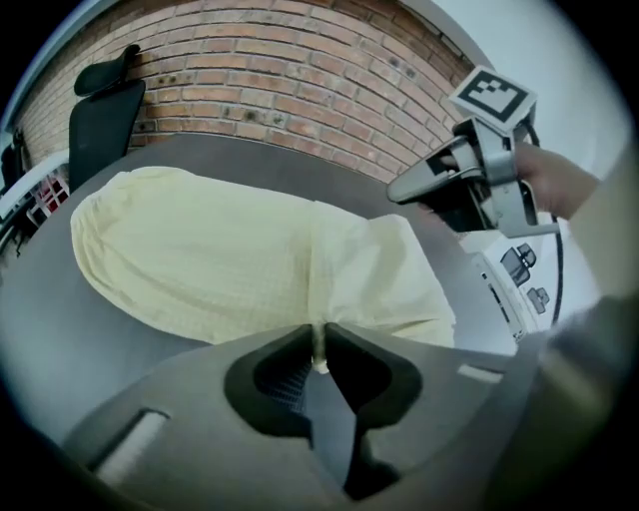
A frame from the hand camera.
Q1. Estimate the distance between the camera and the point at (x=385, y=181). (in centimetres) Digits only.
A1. 59.6

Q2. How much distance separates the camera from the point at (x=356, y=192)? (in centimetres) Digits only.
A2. 39.4

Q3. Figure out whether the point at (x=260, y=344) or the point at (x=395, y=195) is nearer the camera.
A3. point at (x=260, y=344)

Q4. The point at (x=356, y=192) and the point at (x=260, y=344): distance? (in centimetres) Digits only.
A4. 41.1

